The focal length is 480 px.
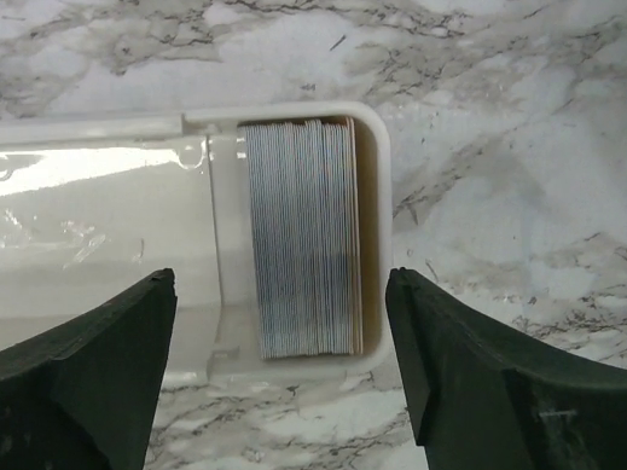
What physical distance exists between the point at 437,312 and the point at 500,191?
141 millimetres

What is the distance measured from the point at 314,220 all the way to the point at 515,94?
12.3cm

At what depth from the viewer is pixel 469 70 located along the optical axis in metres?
0.21

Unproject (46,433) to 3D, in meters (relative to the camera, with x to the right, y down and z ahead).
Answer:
(-0.044, 0.032, 0.076)

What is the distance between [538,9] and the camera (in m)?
0.21

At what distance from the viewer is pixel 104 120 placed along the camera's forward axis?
0.20m

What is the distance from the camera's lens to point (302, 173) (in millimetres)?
161

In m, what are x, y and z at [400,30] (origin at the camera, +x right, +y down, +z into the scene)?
(0.039, -0.091, 0.208)

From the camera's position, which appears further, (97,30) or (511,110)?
(511,110)

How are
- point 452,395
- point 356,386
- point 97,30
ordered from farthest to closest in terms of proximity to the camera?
point 356,386, point 97,30, point 452,395

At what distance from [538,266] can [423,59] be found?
117 millimetres

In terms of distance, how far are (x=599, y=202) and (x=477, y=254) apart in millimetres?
65

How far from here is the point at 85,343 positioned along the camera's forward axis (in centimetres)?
9.0

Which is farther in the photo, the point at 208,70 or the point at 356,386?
the point at 356,386

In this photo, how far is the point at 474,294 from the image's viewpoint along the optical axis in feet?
0.79

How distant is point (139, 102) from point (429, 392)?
17.0cm

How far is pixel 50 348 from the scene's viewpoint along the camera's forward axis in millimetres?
86

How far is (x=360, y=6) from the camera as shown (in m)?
0.20

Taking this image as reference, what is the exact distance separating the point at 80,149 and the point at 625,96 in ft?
0.83

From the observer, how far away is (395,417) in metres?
0.25

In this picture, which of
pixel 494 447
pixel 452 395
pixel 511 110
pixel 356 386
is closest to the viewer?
pixel 494 447

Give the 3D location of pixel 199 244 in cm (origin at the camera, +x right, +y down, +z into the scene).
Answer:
(-5.3, 0.4, 22.0)

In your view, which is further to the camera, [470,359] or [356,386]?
[356,386]
